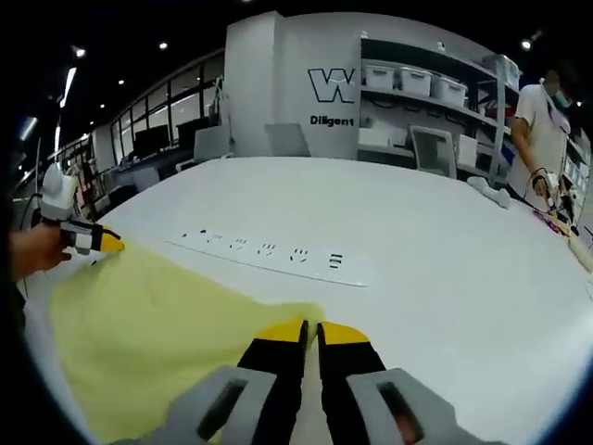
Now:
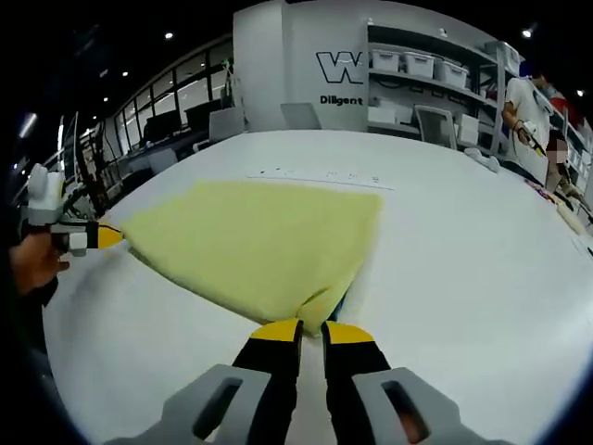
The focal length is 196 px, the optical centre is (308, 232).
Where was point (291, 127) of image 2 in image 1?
[275, 153]
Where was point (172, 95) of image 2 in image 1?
[167, 108]
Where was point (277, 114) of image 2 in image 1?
[264, 135]
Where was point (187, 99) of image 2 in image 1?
[184, 113]
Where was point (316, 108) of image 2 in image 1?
[305, 129]
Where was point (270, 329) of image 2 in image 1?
on the gripper
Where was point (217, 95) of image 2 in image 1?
[207, 112]
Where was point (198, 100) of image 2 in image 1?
[191, 116]
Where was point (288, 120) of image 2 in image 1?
[273, 143]
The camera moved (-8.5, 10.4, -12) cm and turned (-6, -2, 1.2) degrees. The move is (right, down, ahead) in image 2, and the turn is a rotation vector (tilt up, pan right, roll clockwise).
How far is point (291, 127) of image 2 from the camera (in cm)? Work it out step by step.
Match in image 1: (275, 153)
Lens distortion: too large to triangulate
Depth ≈ 161.1 cm
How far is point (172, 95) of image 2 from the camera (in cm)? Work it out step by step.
Match in image 1: (167, 108)
Lens distortion: too large to triangulate
Depth ≈ 264.1 cm
